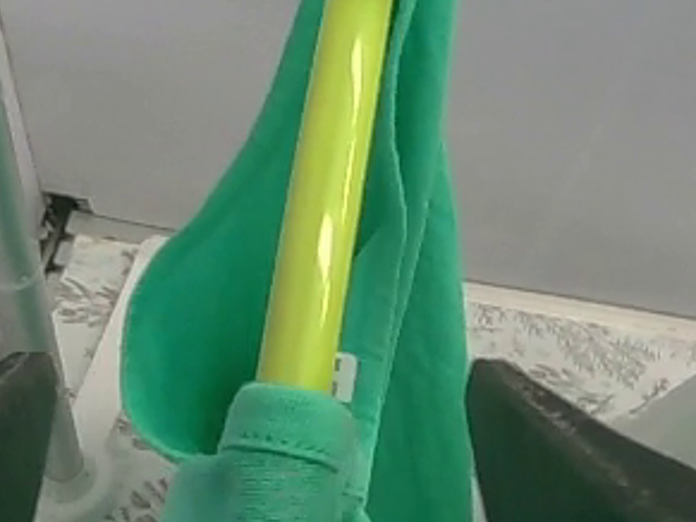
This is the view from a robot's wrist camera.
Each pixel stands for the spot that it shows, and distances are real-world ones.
What's the straight distance from the spot at 41,444 over to the spot at 13,477? Write numbers in words. Answer: Two centimetres.
Are the camera and the spot at 20,128 more than 200 centimetres apart? Answer yes or no. Answer: No.
Camera-wise, the spot at 10,369 or the spot at 75,405, which is closer? Answer: The spot at 10,369.
